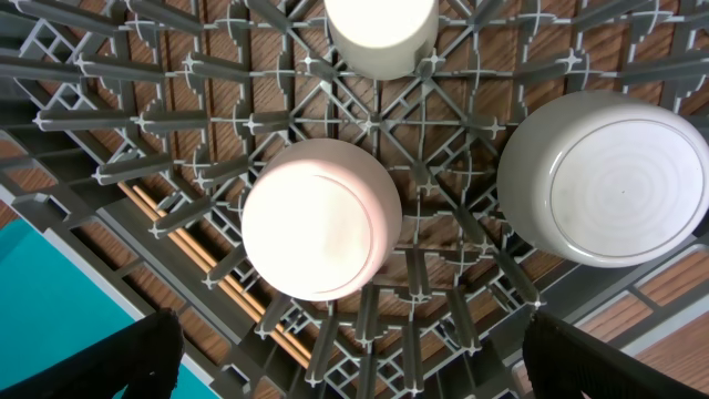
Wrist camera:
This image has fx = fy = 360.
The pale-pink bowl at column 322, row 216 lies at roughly 9.0 inches from the camera.
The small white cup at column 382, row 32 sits 7.2 inches from the camera.
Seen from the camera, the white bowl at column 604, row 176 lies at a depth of 8.1 inches.
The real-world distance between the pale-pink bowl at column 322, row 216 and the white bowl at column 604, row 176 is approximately 6.6 inches.
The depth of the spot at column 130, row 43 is 12.3 inches.
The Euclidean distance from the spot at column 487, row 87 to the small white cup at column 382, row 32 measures 5.5 inches.
